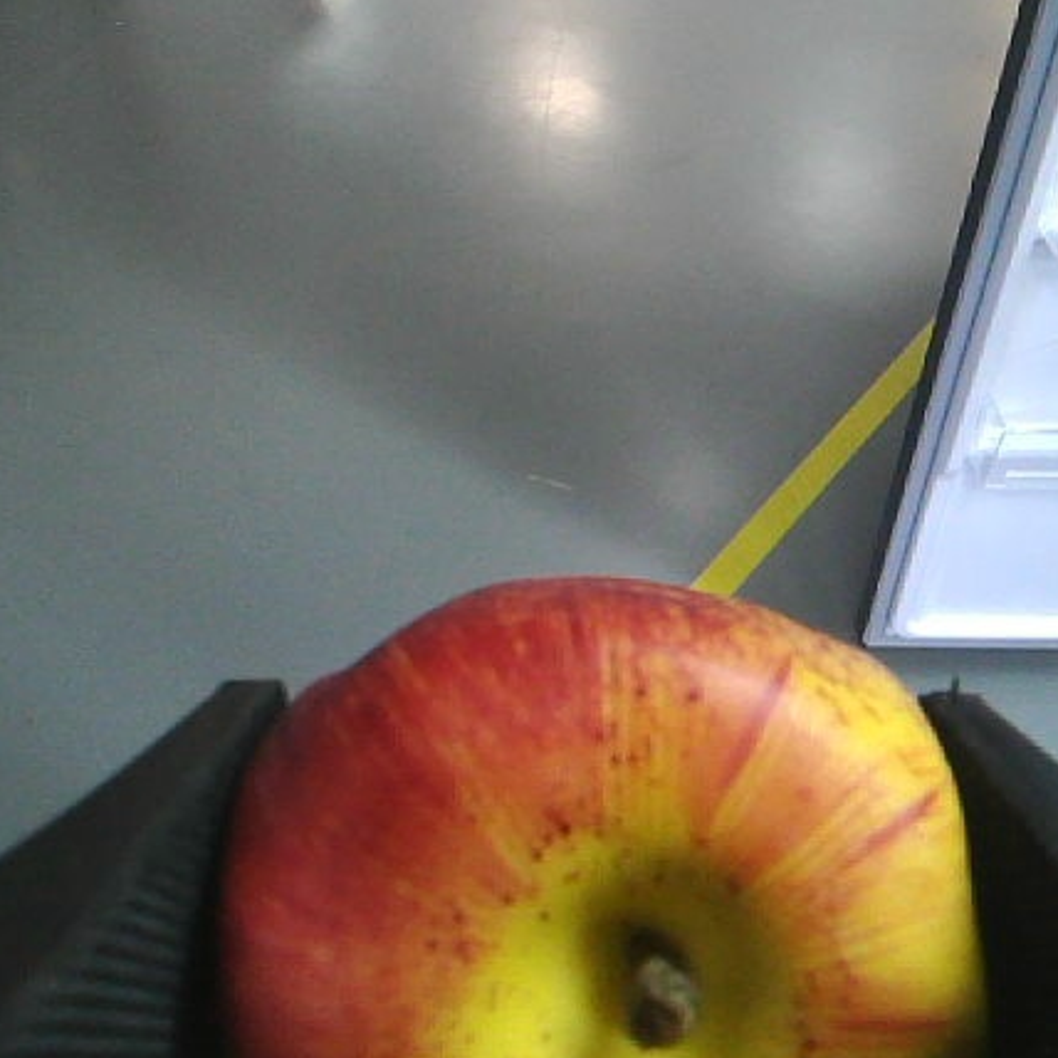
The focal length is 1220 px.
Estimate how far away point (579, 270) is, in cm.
219.9
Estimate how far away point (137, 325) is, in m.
2.06
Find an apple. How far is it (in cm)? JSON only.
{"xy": [614, 841], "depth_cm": 9.1}
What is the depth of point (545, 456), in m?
1.84
